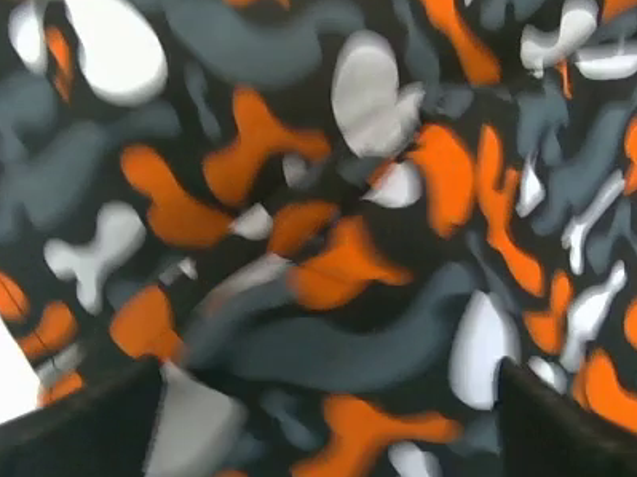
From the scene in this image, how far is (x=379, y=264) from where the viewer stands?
205mm

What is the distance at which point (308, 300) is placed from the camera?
206mm

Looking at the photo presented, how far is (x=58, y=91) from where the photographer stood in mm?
229

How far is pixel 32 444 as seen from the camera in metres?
0.09

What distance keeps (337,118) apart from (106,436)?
15.5 cm

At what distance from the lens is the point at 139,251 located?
0.779 feet

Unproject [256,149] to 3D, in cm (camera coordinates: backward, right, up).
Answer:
(-23.8, -2.3, 3.3)

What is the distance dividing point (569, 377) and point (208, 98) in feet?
0.58

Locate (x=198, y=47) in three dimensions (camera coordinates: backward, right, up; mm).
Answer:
(-231, -42, 67)

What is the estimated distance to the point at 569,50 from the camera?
0.25 m

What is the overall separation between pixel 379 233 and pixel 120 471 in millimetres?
112

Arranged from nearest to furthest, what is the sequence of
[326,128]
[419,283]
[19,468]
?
1. [19,468]
2. [419,283]
3. [326,128]

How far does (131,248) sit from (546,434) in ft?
0.57

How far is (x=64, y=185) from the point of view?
0.23 metres

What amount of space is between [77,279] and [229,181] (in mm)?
67

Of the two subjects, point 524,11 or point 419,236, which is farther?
point 524,11

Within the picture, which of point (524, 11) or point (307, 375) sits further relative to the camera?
point (524, 11)

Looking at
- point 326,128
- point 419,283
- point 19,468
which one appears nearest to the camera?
point 19,468

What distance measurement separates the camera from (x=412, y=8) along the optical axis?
241mm

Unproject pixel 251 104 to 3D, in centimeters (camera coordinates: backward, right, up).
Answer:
(-23.5, -2.4, 4.8)

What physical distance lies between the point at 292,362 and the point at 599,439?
130 millimetres

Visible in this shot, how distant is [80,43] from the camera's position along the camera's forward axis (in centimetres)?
22.7

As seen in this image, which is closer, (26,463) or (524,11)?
(26,463)
